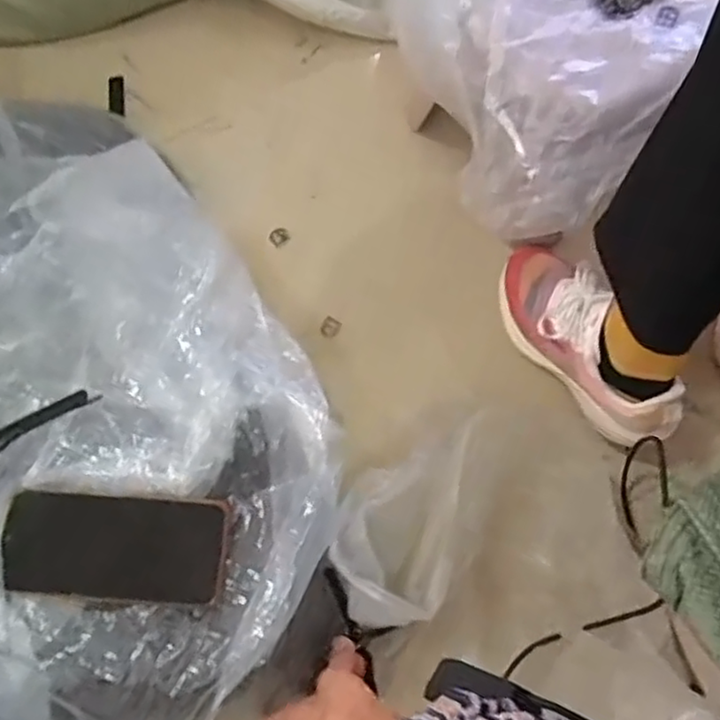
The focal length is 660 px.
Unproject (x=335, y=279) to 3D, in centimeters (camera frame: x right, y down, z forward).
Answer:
(-2.7, -9.1, 74.4)

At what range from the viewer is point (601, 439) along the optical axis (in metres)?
0.663

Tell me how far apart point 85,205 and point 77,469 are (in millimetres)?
209

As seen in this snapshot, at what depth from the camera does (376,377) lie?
0.712 m

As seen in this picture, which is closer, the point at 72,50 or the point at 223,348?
the point at 223,348

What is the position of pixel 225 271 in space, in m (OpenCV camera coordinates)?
(-0.114, -0.074, 0.559)

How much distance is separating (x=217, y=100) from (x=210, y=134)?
0.043 metres

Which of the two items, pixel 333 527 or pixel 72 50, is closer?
pixel 333 527

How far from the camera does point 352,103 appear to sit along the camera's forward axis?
30.92 inches

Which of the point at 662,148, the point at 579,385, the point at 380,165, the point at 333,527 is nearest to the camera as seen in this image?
the point at 662,148

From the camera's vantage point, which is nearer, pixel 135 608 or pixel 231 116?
pixel 135 608

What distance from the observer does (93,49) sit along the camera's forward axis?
0.822 meters

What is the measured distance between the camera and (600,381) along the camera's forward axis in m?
0.616

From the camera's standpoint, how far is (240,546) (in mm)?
503

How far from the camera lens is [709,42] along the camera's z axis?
15.43 inches

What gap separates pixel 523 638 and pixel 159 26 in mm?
799

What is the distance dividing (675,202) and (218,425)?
1.253 feet

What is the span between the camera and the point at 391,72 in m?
0.788

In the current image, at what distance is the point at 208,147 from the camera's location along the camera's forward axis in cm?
78.1

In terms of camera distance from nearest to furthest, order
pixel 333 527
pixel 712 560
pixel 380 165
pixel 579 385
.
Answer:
pixel 712 560, pixel 333 527, pixel 579 385, pixel 380 165

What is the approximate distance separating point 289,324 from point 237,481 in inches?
10.12

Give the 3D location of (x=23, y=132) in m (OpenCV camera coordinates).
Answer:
(-0.341, -0.231, 0.671)

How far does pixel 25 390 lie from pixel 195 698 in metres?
0.270
